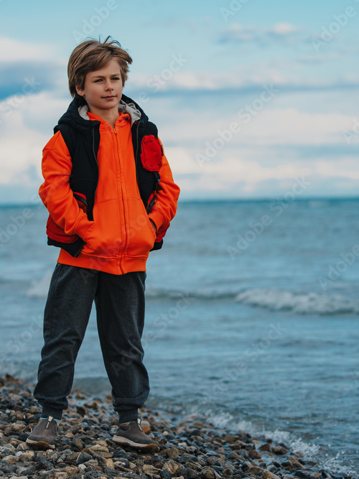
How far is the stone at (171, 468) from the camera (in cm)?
363.9
